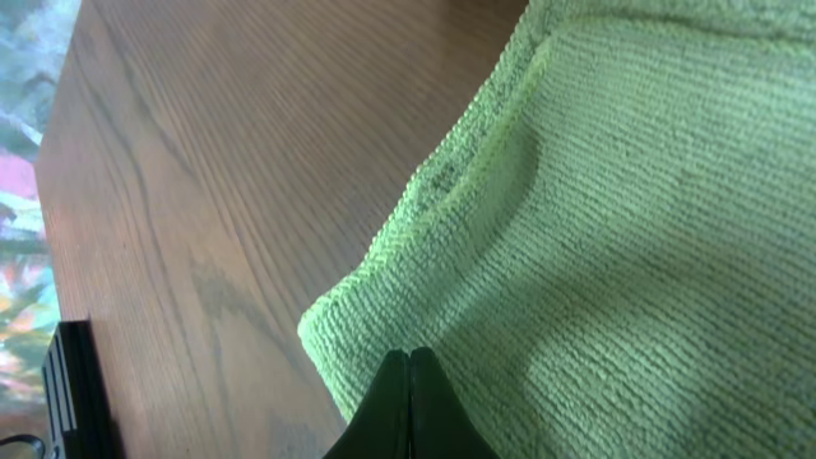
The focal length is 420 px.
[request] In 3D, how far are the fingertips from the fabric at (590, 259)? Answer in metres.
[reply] 0.052 metres
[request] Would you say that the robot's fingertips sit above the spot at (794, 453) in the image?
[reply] yes
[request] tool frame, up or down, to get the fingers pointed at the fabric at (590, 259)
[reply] up
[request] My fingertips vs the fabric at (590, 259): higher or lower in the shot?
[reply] lower
